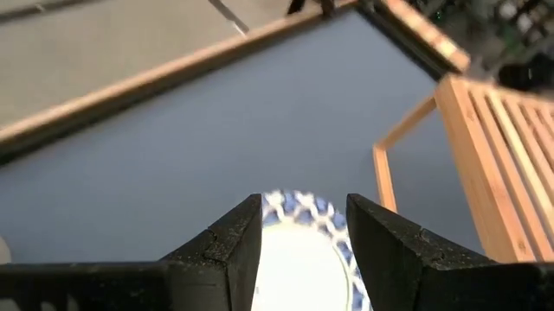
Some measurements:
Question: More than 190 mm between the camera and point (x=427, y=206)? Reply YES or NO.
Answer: YES

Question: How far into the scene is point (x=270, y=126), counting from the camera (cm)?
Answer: I'd estimate 43.6 cm.

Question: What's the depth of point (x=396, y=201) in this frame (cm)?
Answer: Point (x=396, y=201) sits about 43.2 cm away.

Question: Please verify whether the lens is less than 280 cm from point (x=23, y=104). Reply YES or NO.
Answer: YES

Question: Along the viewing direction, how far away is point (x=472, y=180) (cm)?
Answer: I'd estimate 28.0 cm.

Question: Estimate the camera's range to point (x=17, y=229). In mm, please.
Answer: 283 mm from the camera.

